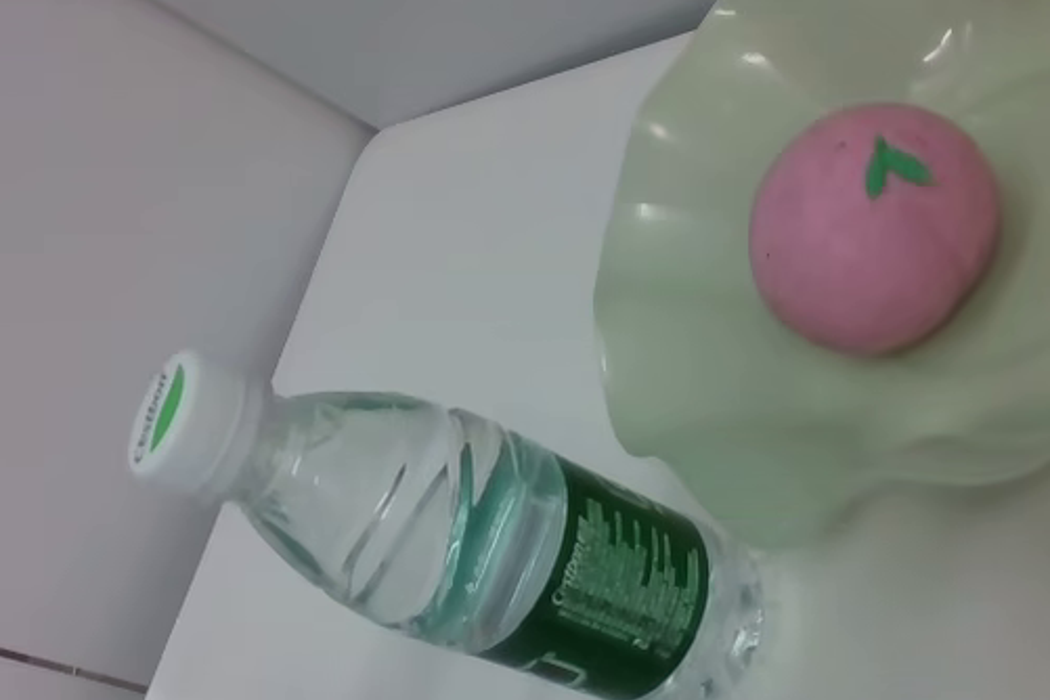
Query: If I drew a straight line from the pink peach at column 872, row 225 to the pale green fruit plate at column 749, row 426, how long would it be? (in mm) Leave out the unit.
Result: 66
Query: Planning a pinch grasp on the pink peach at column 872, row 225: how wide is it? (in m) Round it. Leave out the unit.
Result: 0.06
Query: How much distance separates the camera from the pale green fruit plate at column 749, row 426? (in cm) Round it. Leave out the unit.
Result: 36
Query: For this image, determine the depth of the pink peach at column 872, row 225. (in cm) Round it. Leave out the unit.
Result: 32
